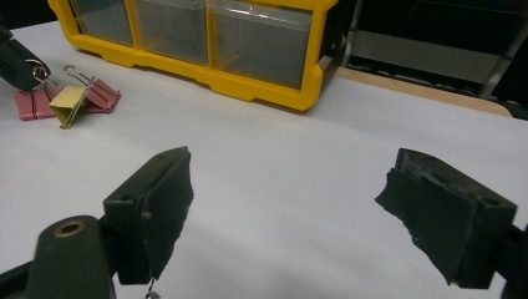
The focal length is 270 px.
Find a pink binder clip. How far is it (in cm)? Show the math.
Pixel: (31, 100)
Edges: (22, 118), (52, 82)
Span in pixels = sqrt((52 - 22)^2 + (118 - 82)^2) = 47 px
True span ≈ 4.5 cm
Distance = focal length * true span / span in pixels = 270 * 4.5 / 47 = 25.9 cm
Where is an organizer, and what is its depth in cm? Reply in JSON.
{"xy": [239, 45], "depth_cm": 30.1}
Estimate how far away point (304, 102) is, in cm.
29.1
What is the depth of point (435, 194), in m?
0.075
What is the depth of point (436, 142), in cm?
27.7
